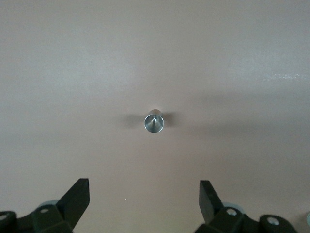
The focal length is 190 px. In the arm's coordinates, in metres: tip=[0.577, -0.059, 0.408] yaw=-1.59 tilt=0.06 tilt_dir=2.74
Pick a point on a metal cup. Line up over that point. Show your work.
Metal cup: at (154, 122)
Where the gripper would land: (155, 125)
Error right in the image ≈ -0.002 m
Error up in the image ≈ 0.006 m
Image right, in the arm's axes = (cos(yaw), sin(yaw)) = (cos(-1.59), sin(-1.59)) = (-0.019, -1.000)
Image up, in the arm's axes = (-sin(yaw), cos(yaw)) = (1.000, -0.019)
Move = error right × image right + error up × image up = -0.002 × (-0.019, -1.000) + 0.006 × (1.000, -0.019) = (0.006, 0.002) m
Goal = tip + move = (0.577, -0.059) + (0.006, 0.002) = (0.583, -0.057) m
Distance to move = √(0.006² + 0.002²) = 0.006 m
Lined up to begin with (within 0.02 m)? 0.006 < 0.02, so yes
